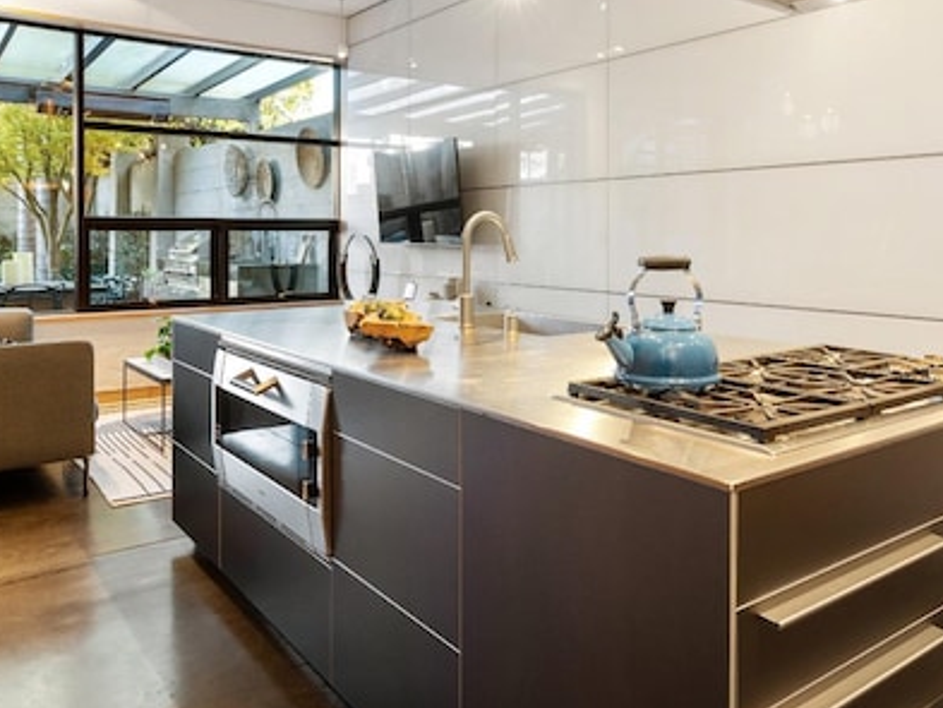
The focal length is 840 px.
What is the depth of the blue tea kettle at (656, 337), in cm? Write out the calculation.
Edges: (658, 255), (658, 391)
Physical size: about 25.5 cm
Size in pixels = 391 - 255 = 136 px
Distance from the camera = focal length * physical size / size in pixels = 840 * 25.5 / 136 = 157.5 cm
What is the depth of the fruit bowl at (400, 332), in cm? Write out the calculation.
Edges: (358, 328), (432, 334)
Physical size: about 20.3 cm
Size in pixels = sqrt((432 - 358)^2 + (334 - 328)^2) = 74 px
Distance from the camera = focal length * physical size / size in pixels = 840 * 20.3 / 74 = 230.4 cm
